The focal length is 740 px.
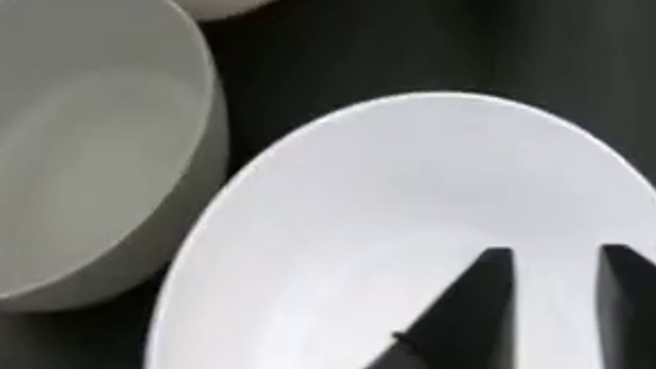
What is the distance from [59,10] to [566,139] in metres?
0.26

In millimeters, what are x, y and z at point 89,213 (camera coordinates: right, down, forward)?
(-111, 13, 384)

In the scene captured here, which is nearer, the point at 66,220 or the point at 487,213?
the point at 487,213

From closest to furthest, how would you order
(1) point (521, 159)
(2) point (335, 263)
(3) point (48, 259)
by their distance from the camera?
(1) point (521, 159) < (2) point (335, 263) < (3) point (48, 259)

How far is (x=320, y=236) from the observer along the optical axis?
0.27 m

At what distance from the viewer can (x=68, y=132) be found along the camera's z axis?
407mm

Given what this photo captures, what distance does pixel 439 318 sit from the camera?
3.15 inches

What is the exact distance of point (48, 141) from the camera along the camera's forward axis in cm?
40.7

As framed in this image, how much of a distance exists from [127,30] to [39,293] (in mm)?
138

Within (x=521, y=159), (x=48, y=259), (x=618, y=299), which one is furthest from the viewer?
(x=48, y=259)

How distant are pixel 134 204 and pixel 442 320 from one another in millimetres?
316

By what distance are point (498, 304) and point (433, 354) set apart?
1.5 centimetres

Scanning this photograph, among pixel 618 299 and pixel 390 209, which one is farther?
pixel 390 209

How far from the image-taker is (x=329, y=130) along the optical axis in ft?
0.83

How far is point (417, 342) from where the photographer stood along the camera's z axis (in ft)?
0.24

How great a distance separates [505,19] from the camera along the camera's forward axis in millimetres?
372

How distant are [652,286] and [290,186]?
18.2cm

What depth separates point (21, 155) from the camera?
0.41m

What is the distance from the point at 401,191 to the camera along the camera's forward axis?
26.6 centimetres

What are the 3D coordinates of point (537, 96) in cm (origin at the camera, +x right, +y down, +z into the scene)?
(10.2, -4.3, 34.6)

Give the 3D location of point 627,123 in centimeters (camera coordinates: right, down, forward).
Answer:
(14.1, -2.8, 32.6)

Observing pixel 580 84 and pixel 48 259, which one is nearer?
pixel 580 84
